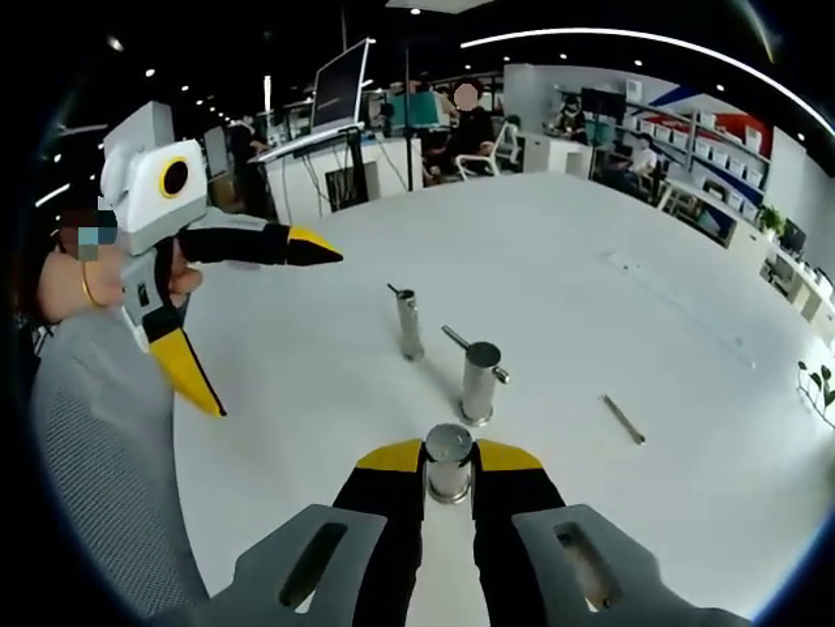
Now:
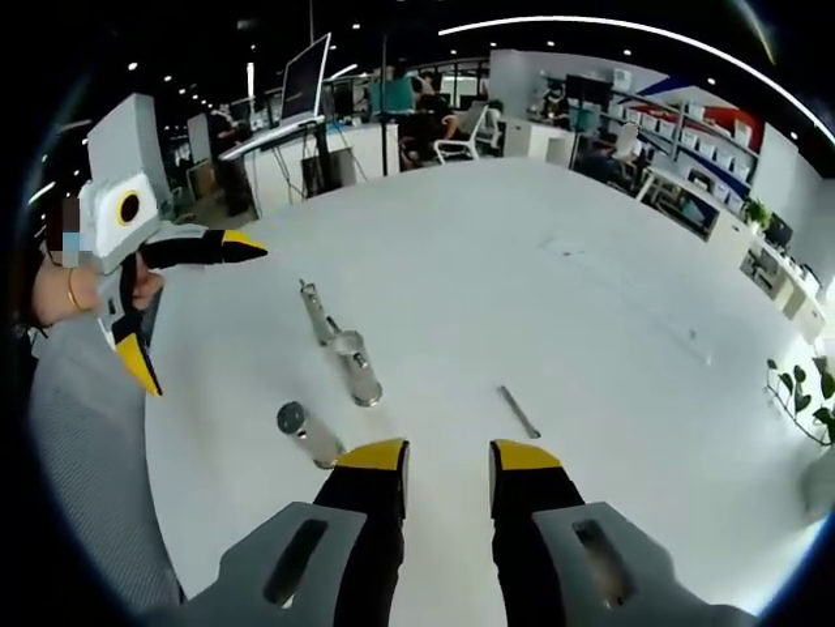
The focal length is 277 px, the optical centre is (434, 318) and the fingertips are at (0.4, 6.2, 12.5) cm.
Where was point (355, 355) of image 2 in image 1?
[493, 370]
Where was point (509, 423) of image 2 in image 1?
[614, 430]
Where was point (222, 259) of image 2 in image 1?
[285, 259]
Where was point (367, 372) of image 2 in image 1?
[493, 386]
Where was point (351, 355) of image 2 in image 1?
[487, 370]
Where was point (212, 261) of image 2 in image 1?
[271, 261]
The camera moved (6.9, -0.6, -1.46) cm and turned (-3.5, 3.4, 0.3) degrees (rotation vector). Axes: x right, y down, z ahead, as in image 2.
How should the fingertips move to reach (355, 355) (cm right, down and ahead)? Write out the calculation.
Match in image 1: (493, 370)
Lens distortion: small
Without the rotation = (493, 370) rotated by (3.5, -3.4, -0.3) degrees = (476, 352)
Disparity in x = 476 − 355 = 121 px
Pixels from centre = 476 − 434 = 42 px
Depth = (focal length × move right − pixels from centre × move ahead) ÷ disparity = (277 × 6.9 − 42 × (-1.46)) ÷ 121 = (1911.3 − (-61.32)) ÷ 121 = 1972.62 ÷ 121 = 16.3 cm
Right of the camera ≈ -4.8 cm
Down from the camera ≈ 2.3 cm
Offset = (right, down, depth) − fingertips = (-4.8, 2.3, 16.3) − (0.4, 6.2, 12.5) = (-5.2, -3.9, 3.8) cm
Would closing now pinch that exact spot? no
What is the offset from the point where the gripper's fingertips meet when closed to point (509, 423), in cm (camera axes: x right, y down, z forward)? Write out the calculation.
Match in image 1: (614, 430)
Lens distortion: too large to triangulate
Depth ≈ 19.5 cm
Right of the camera ≈ 5.7 cm
Down from the camera ≈ 8.0 cm
Offset = (right, down, depth) − fingertips = (5.7, 8.0, 19.5) − (0.4, 6.2, 12.5) = (5.3, 1.8, 7.0) cm
Would closing now pinch that exact spot? no
